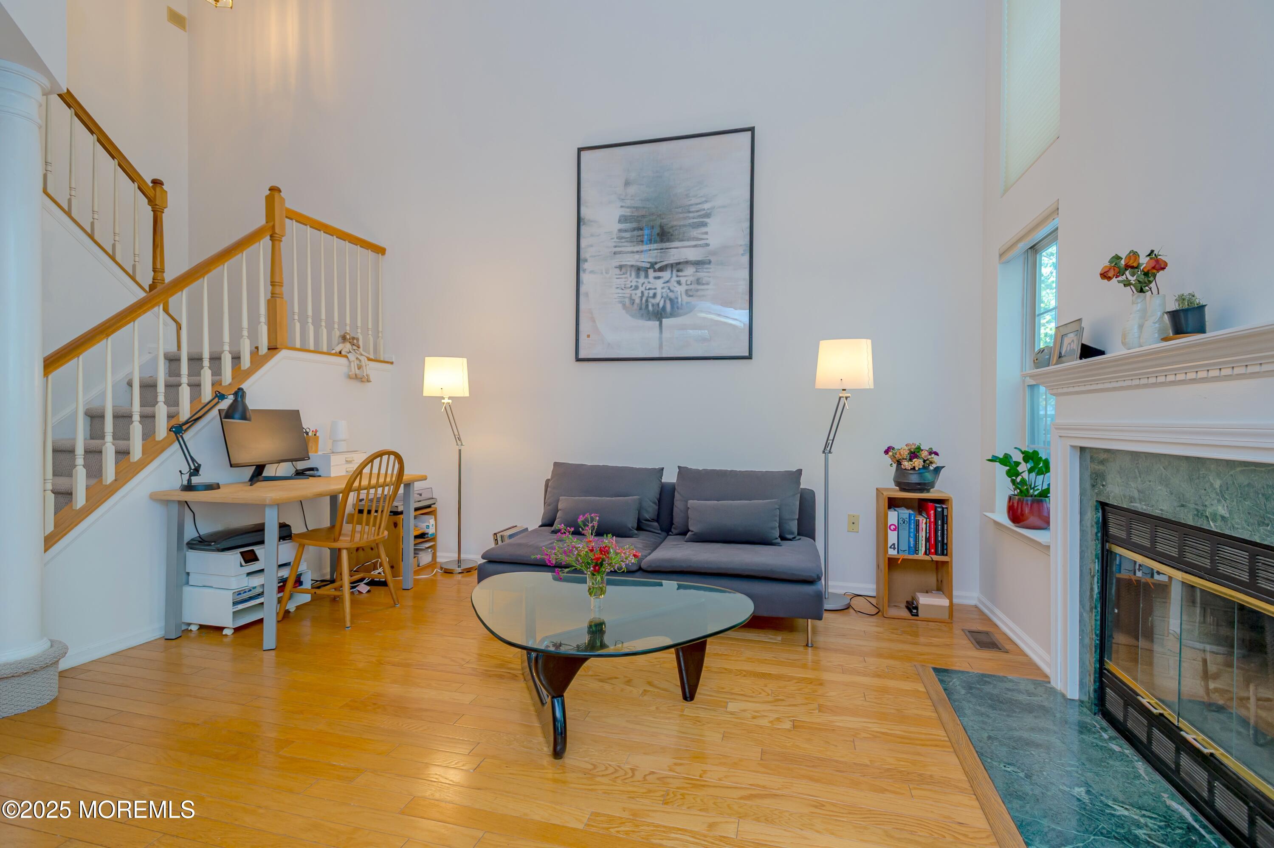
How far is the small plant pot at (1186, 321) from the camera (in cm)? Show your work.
Edges: (1167, 319), (1205, 319)
Real size: about 10.4 cm
Size in the image = 1205 - 1167 = 38 px
Focal length: about 600 px
Depth = focal length * real size / size in the image = 600 * 10.4 / 38 = 164.2 cm
